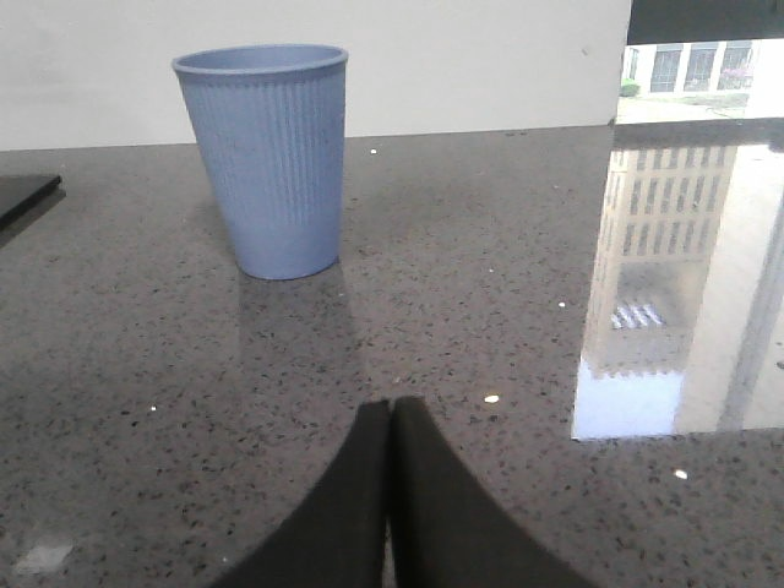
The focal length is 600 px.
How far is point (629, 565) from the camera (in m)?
0.17
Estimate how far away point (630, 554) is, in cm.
16.9
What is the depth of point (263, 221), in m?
0.30
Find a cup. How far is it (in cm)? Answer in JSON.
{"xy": [267, 161], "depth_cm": 27.7}
